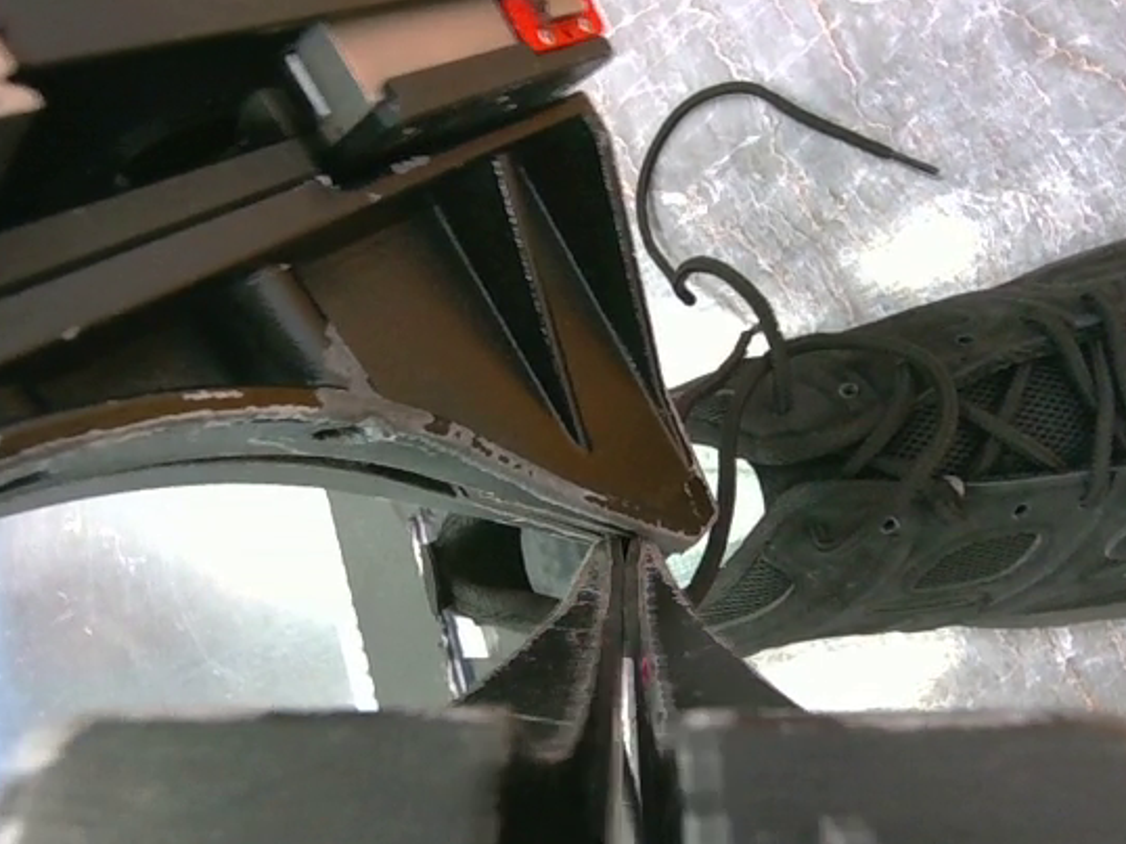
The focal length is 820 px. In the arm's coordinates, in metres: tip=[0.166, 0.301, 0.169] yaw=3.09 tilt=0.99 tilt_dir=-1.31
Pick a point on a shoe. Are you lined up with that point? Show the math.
Shoe: pixel (1020, 470)
Going straight down, the gripper lands at: (820, 531)
Offset right in the picture ≈ 0.065 m
Offset up in the picture ≈ 0.018 m
Picture right, in the arm's axes = (cos(yaw), sin(yaw)) = (cos(3.09), sin(3.09)) = (-0.999, 0.052)
Picture up, in the arm's axes = (-sin(yaw), cos(yaw)) = (-0.052, -0.999)
Move = offset right × picture right + offset up × picture up = 0.065 × (-0.999, 0.052) + 0.018 × (-0.052, -0.999) = (-0.066, -0.015) m
Target = tip + move = (0.166, 0.301) + (-0.066, -0.015) = (0.100, 0.286) m
Distance to move = √((-0.066)² + (-0.015)²) = 0.068 m
Lined up (within 0.02 m)? 0.068 ≥ 0.02, so no
